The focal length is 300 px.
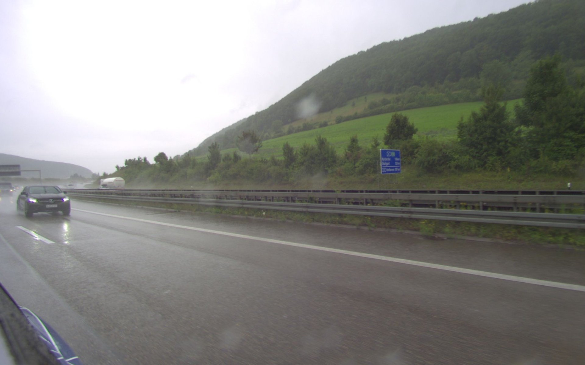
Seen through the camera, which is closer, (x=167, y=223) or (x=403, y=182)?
(x=167, y=223)

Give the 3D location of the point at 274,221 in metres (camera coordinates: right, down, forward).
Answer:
(-0.55, 1.65, 12.97)

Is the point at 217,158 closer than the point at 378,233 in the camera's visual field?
No

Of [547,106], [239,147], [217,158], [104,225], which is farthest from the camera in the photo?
[217,158]

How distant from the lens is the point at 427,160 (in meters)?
31.6

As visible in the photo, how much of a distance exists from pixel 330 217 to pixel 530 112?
1091 inches

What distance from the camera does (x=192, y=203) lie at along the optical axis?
1759 cm

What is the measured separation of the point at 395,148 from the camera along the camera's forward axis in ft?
122

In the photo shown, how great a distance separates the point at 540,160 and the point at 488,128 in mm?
5007

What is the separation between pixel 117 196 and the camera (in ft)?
91.6

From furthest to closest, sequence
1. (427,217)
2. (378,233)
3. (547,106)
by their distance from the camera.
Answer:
(547,106) > (378,233) > (427,217)

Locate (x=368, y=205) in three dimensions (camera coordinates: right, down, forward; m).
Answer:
(3.25, 0.93, 12.30)

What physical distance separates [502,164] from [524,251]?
2556cm

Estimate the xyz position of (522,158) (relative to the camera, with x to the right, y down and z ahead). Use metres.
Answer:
(20.62, -2.02, 26.79)

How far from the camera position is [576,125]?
82.7 ft

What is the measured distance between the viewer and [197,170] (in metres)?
65.0

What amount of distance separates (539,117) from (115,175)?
71288mm

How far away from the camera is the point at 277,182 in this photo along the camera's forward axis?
148 ft

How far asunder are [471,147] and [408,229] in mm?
26672

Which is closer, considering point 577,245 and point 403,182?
point 577,245

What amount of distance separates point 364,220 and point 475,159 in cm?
2522

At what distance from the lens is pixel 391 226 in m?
9.66

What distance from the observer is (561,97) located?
25946mm
